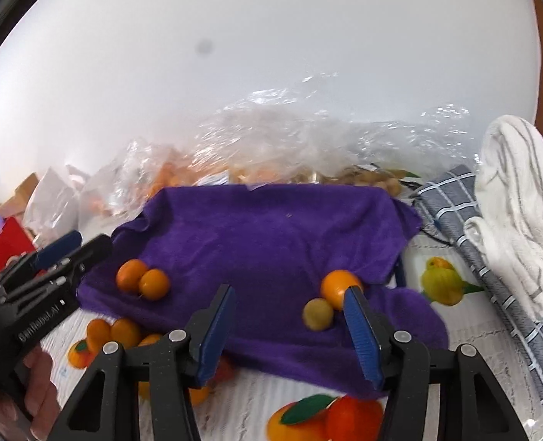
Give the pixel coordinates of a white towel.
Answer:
(526, 218)

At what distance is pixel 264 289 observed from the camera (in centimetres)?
21.5

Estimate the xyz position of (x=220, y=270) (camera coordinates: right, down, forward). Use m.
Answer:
(-0.055, 0.052, 0.242)

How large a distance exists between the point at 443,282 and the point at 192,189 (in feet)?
1.12

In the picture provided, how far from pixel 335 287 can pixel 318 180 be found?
0.16 metres

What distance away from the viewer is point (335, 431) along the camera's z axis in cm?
10.8

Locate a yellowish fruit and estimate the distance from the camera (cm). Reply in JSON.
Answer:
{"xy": [317, 312], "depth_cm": 16.8}

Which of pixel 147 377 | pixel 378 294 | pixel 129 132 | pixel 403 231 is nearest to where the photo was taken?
pixel 147 377

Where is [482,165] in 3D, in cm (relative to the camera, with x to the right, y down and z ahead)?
(28.3, -8.0, 21.9)

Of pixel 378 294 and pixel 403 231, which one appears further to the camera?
pixel 403 231

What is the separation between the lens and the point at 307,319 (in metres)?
0.17

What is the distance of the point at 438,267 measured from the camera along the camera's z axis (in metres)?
0.20

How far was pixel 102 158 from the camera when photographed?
1.580 ft

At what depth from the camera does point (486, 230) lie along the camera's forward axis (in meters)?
0.16

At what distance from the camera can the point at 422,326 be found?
121 millimetres

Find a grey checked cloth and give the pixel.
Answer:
[492,278]

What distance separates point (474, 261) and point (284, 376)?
20.3 cm

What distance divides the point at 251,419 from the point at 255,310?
0.316 ft

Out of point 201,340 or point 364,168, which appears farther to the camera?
point 364,168

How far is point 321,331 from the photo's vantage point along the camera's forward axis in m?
0.17
